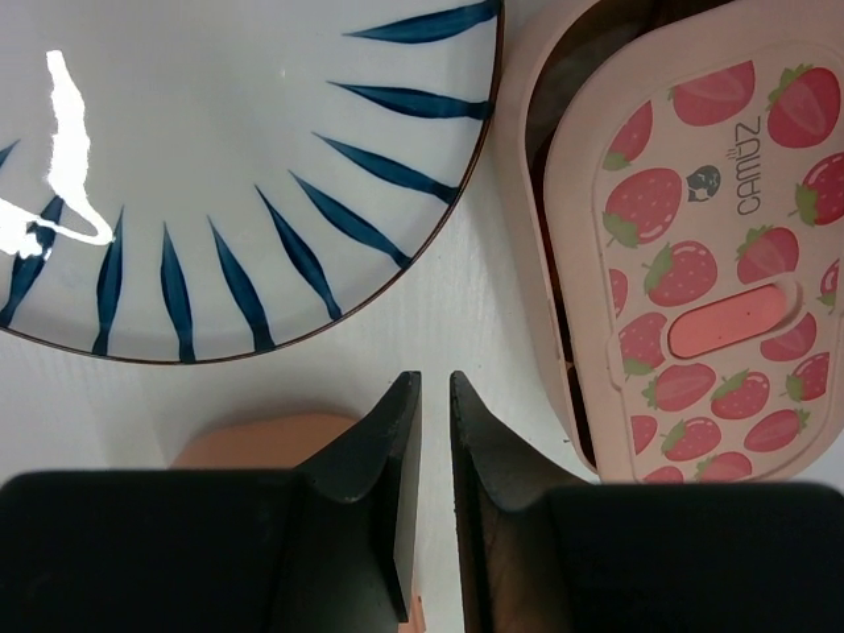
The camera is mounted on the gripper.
(1) What's the sideways correction so the jaws line up with the strawberry-spotted lid at (714, 198)?
A: right 83mm
B: left 83mm
Solution: A
(2) Is the strawberry-spotted lid at (714, 198) still farther away than 23mm along the line the tool tip is pointing?
A: Yes
B: No
Solution: A
